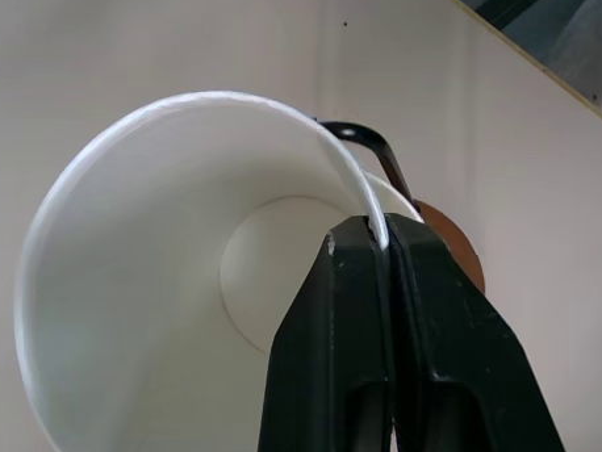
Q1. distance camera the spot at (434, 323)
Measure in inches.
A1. 2.5 in, roughly.

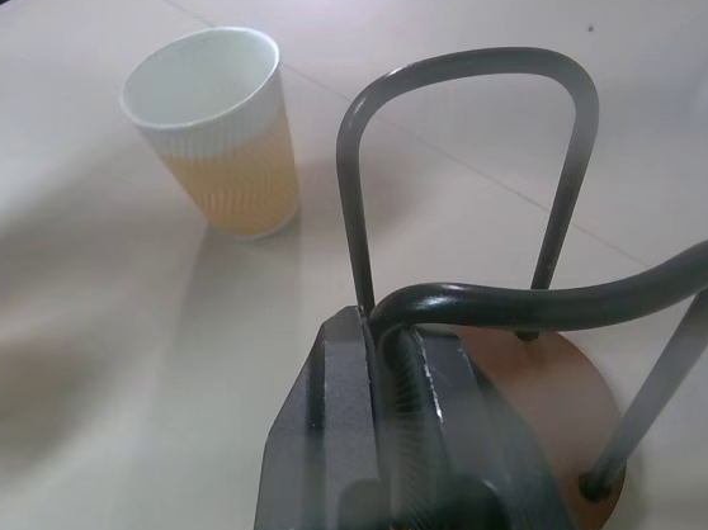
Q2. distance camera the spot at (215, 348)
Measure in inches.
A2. 9.4 in, roughly.

